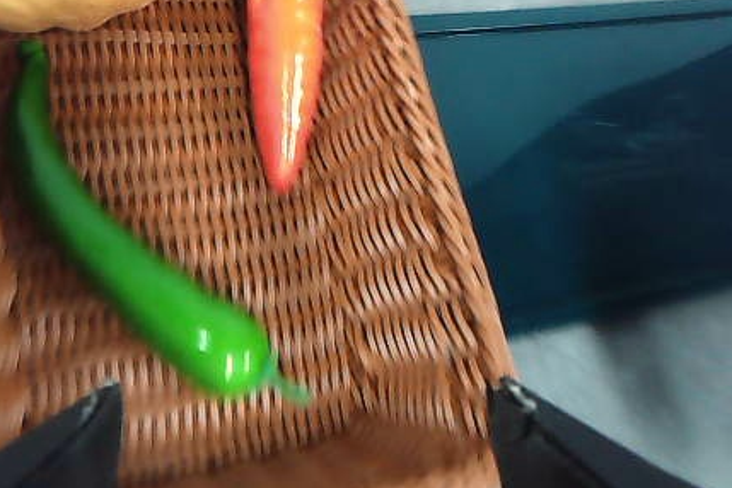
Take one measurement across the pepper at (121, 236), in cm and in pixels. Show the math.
Real size: about 14.2 cm
Endpoints: (14, 99), (246, 395)
Apparent size = sqrt((246 - 14)^2 + (395 - 99)^2) = 376 px
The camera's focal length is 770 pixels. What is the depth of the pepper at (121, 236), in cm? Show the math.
Distance = focal length * real size / apparent size = 770 * 14.2 / 376 = 29.1 cm
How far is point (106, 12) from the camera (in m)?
0.305
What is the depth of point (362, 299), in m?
0.316
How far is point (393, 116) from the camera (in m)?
0.309
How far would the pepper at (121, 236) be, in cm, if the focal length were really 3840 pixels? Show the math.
Distance = focal length * real size / apparent size = 3840 * 14.2 / 376 = 145.0 cm
